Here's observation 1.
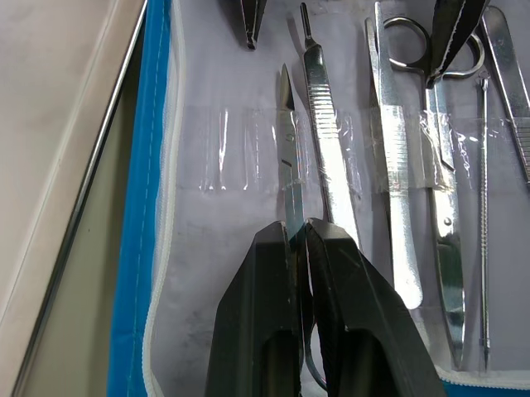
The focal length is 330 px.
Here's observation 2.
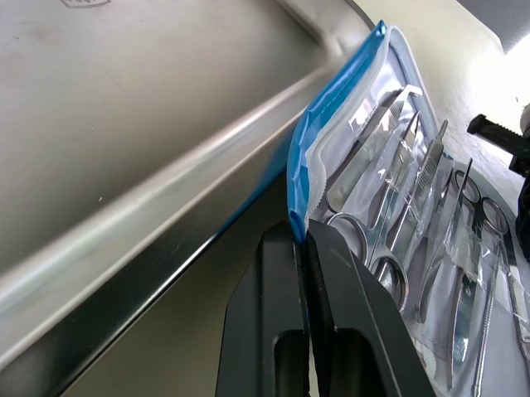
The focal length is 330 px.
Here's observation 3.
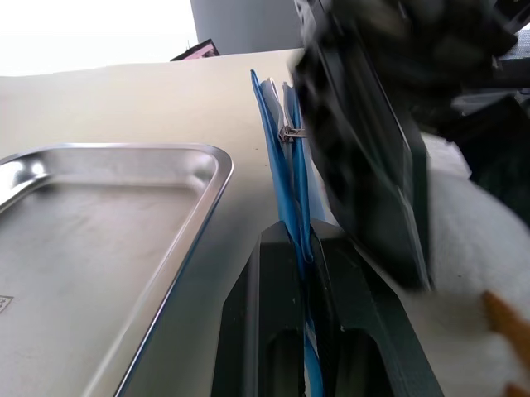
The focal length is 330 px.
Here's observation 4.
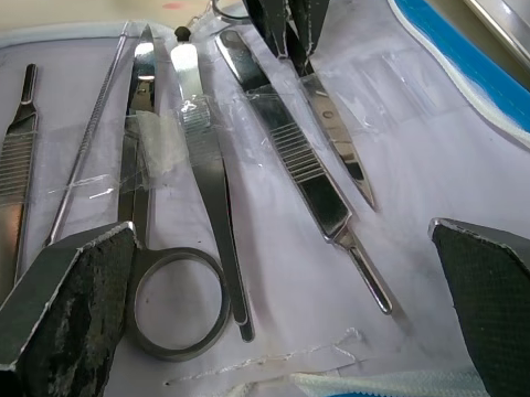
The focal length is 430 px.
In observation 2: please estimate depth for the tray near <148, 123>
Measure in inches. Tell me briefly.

Depth: 5.1 inches.

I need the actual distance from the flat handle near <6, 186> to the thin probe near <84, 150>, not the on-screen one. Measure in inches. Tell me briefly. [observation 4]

Straight line: 0.9 inches.

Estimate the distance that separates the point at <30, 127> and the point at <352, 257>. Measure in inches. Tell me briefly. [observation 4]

Looks like 4.2 inches.

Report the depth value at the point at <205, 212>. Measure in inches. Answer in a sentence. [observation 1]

That's 4.4 inches.

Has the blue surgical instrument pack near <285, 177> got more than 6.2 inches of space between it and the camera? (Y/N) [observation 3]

N.

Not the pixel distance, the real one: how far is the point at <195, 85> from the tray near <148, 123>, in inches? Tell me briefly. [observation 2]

Roughly 1.4 inches in a straight line.

